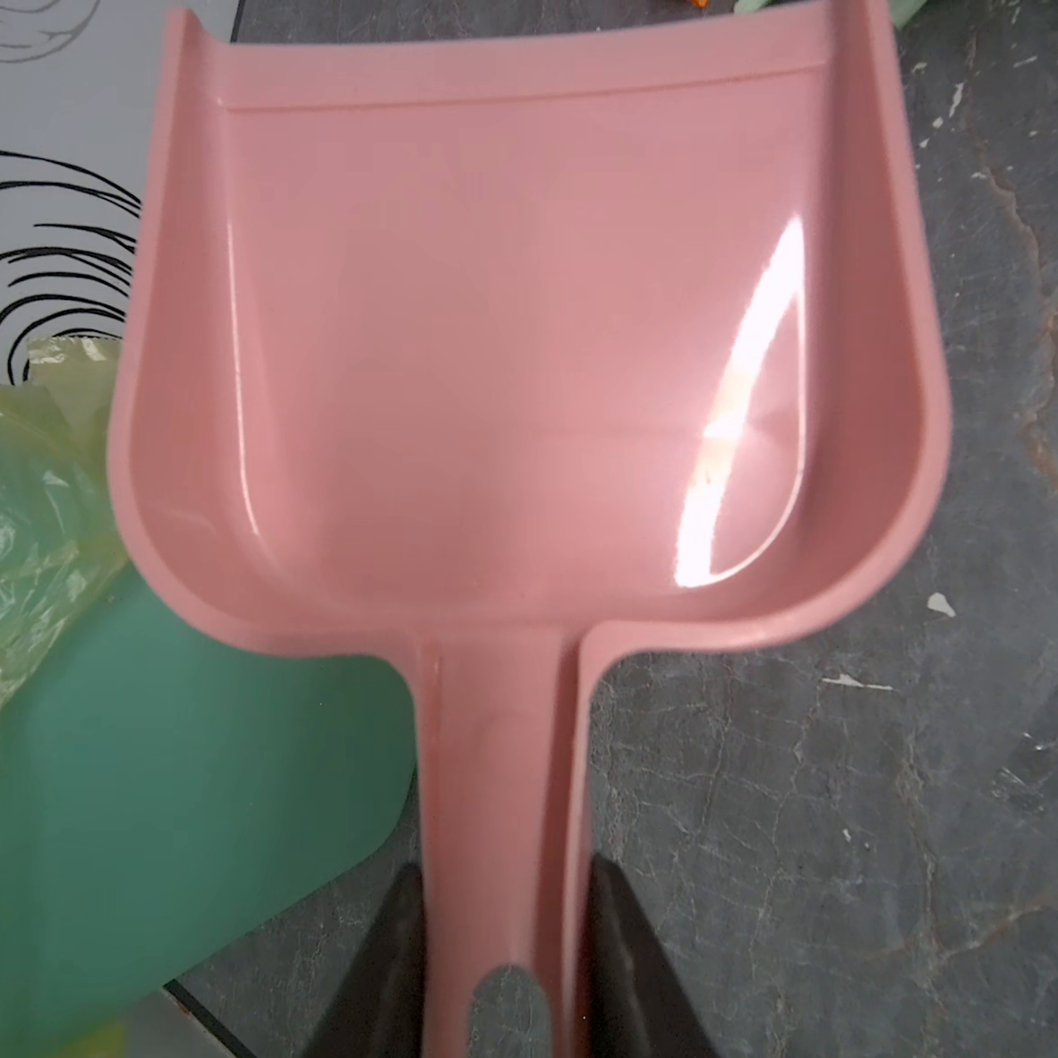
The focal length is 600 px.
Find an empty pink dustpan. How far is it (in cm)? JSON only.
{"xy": [524, 355], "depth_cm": 12.7}
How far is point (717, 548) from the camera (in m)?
0.123
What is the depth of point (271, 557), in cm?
12.9
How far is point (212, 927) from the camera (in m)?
0.228
